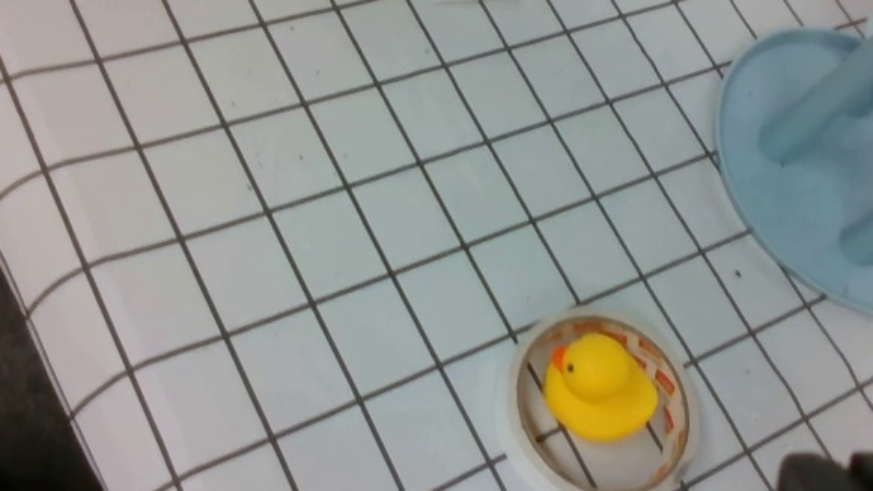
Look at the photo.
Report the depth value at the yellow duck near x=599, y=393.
367 mm

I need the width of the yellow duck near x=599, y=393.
40 mm

